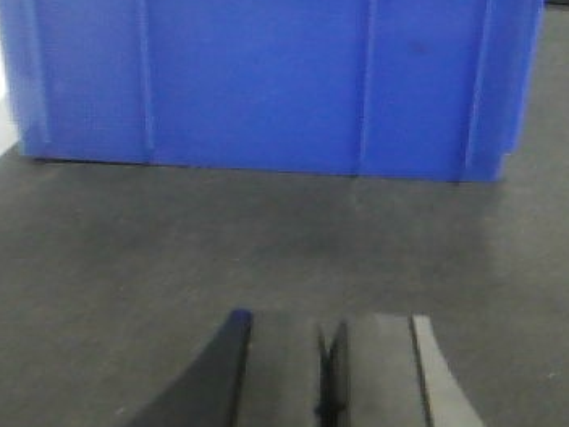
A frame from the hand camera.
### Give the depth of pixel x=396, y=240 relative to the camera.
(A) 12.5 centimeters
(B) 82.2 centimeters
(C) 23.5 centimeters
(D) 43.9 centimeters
D

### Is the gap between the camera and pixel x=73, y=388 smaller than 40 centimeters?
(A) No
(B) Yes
B

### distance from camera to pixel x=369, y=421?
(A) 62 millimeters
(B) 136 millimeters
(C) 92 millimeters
C

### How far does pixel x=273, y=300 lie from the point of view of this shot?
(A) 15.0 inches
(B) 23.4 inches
A

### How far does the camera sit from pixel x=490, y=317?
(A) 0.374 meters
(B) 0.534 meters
A

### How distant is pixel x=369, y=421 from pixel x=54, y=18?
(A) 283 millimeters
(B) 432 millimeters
B

